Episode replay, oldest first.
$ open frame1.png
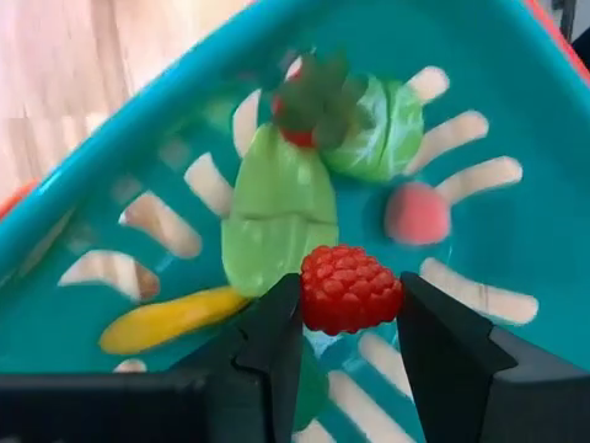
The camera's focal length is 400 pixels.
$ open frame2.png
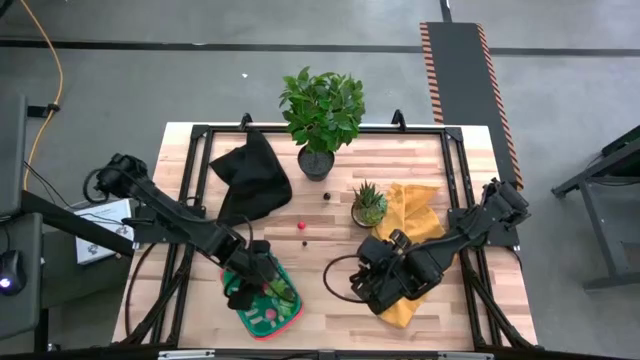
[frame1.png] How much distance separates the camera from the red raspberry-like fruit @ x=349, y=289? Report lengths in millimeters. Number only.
94
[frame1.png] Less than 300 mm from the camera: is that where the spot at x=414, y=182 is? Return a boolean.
true
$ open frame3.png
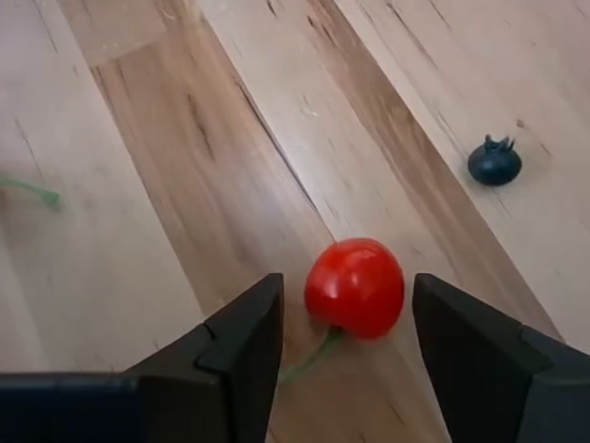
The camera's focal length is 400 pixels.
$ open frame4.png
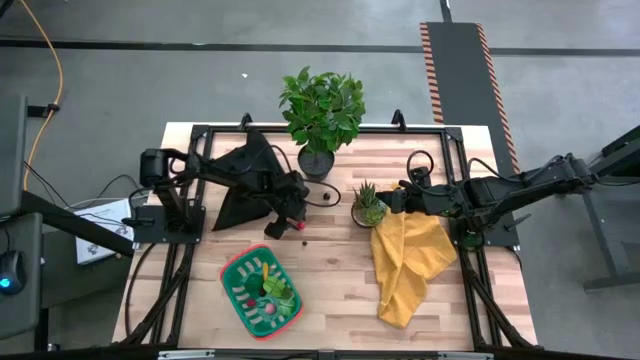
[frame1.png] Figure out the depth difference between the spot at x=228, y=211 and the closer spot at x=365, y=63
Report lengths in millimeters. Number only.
36
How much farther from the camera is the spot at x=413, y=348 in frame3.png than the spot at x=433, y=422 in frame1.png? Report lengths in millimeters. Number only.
33
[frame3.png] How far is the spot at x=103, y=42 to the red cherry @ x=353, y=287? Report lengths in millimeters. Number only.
121
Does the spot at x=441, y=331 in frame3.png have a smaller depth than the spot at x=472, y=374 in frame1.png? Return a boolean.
false
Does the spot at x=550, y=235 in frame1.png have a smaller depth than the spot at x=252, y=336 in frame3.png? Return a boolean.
false
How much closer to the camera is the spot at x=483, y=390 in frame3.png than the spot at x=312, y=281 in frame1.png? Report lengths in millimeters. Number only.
29
